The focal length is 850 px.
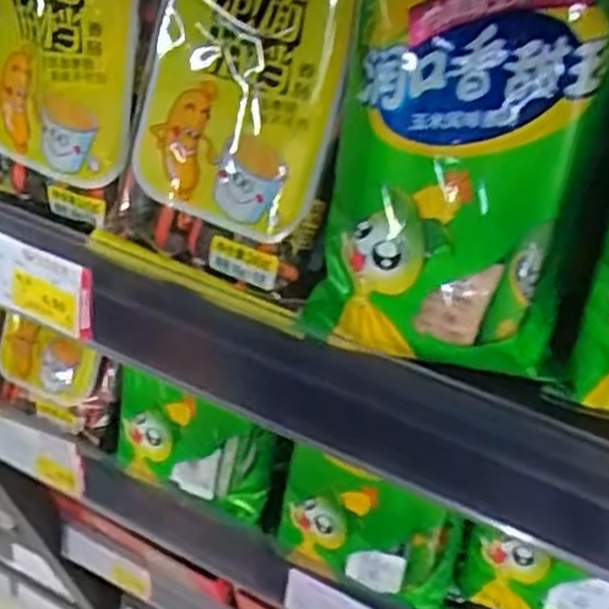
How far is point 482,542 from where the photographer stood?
1.657ft

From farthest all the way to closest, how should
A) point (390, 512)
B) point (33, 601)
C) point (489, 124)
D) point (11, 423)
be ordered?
1. point (33, 601)
2. point (11, 423)
3. point (390, 512)
4. point (489, 124)

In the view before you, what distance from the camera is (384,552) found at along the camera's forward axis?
50.2 centimetres

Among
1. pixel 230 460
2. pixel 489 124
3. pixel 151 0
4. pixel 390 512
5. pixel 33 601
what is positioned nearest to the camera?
pixel 489 124

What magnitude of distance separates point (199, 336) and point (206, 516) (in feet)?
0.782

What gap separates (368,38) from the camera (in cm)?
30.2

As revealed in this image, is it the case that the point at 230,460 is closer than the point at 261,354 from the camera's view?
No

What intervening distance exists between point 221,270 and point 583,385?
15.0 cm

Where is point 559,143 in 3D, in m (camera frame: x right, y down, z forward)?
(0.087, -0.055, 0.289)

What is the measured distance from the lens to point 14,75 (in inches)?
14.84

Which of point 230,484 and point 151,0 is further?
point 230,484

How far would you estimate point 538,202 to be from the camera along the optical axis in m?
0.295

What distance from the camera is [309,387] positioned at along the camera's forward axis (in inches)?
13.49

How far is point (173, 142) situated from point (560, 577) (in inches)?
13.00

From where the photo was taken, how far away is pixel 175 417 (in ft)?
1.805

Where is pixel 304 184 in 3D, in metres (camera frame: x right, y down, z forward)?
(0.000, -0.048, 0.337)

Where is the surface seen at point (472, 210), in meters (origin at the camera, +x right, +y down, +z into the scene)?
(0.060, -0.034, 0.302)

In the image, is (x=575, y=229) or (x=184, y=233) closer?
(x=575, y=229)

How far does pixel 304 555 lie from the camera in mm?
532

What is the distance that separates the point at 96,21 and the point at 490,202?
0.173 meters

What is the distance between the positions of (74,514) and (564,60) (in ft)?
2.049

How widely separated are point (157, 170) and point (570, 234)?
6.54 inches

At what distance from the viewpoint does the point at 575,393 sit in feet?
1.055
